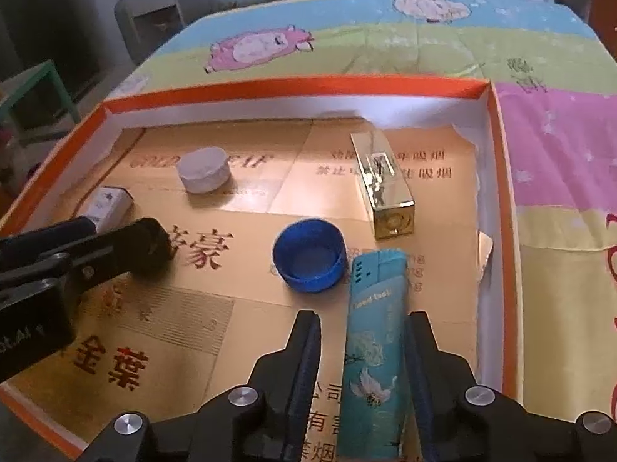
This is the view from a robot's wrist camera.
Q1. Determine whether the teal lighter is down or up from the blue cap at pixel (309, 254) in the image.
A1. down

Q2. Is the blue cap at pixel (309, 254) thinner than 2.1 inches in width?
A2. yes

Q3. Considering only width, is the gold box at pixel (383, 184) narrow enough to pass between fingers opened to 1.2 inches?
A3. yes

Q4. The direction from the gold box at pixel (383, 184) to the blue cap at pixel (309, 254) in the image: down or up?
A4. down

